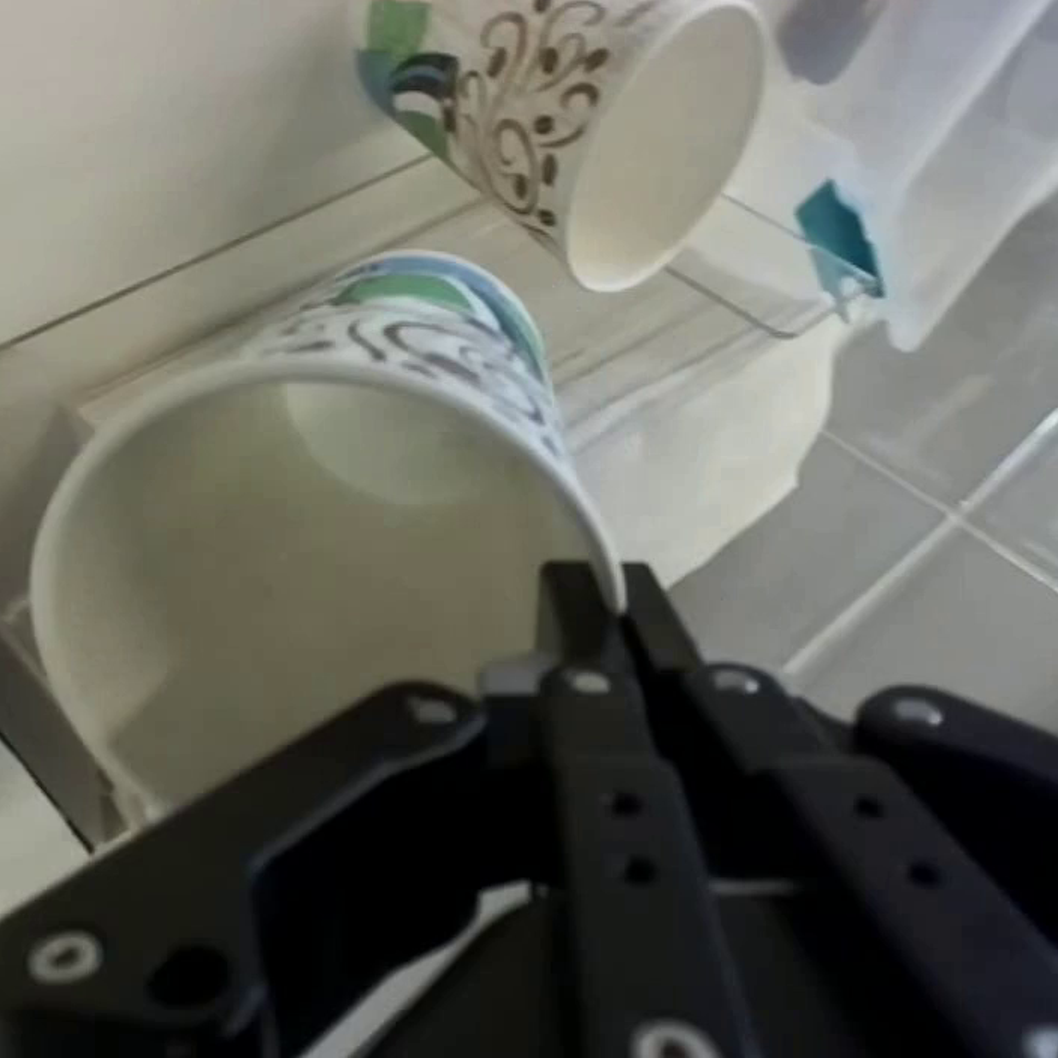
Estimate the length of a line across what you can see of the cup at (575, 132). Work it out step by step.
True span ≈ 10.5 cm
Opposite edges: (408, 132), (750, 132)
Span in pixels = 750 − 408 = 342 px
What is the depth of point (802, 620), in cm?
45.2
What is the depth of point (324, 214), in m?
0.414
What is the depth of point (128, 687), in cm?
17.9
